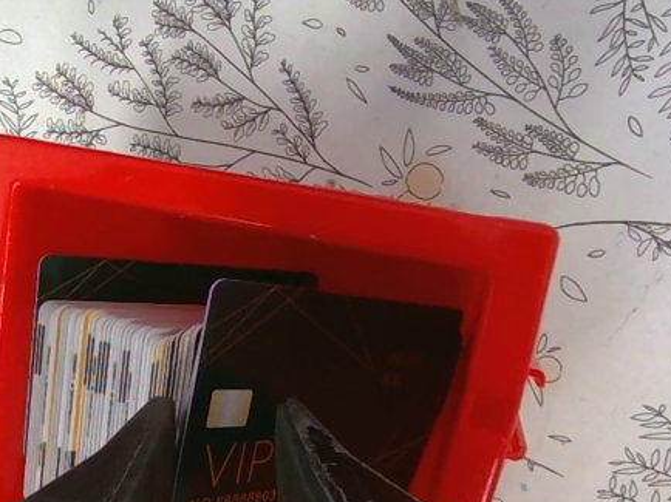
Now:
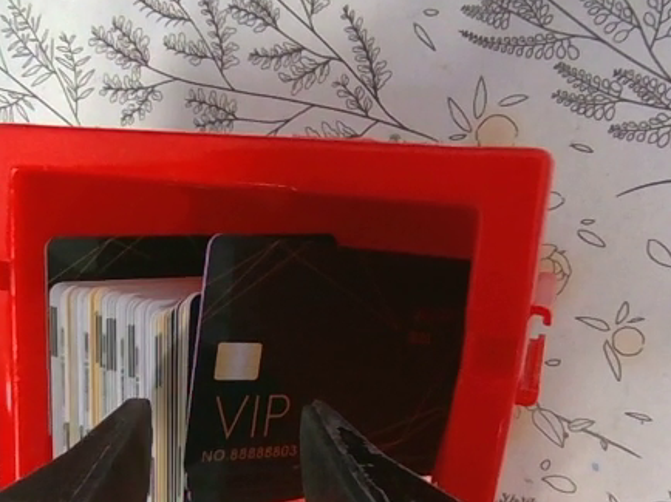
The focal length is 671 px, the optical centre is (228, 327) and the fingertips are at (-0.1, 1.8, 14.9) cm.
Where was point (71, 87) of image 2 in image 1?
[14, 129]
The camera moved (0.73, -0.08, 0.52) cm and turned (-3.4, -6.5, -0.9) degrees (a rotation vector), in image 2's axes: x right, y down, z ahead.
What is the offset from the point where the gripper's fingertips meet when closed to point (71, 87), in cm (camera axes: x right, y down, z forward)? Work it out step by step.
Match in image 1: (14, 129)
Lens distortion: small
Without the rotation = (14, 129) rotated by (3.4, 6.5, 0.9) degrees = (95, 89)
Parallax in x = 95 - 71 = 24 px
Pixels from centre = 95 - 228 = -133 px
Depth = (focal length × move right - pixels from centre × move ahead) / parallax = (671 × 0.73 - (-133) × 0.52) / 24 = (489.83 - (-69.16)) / 24 = 558.99 / 24 = 23.3 cm
Right of the camera = (x - centre x) × depth / focal length = (71 - 228) × 23.3 / 671 = -5.5 cm
Down from the camera = (y - centre y) × depth / focal length = (87 - 327) × 23.3 / 671 = -8.3 cm
From the fingertips = (right, down, depth) - fingertips = (-5.5, -8.3, 23.3) - (-0.1, 1.8, 14.9) = (-5.4, -10.1, 8.4) cm
Would the fingertips close on that exact spot? no
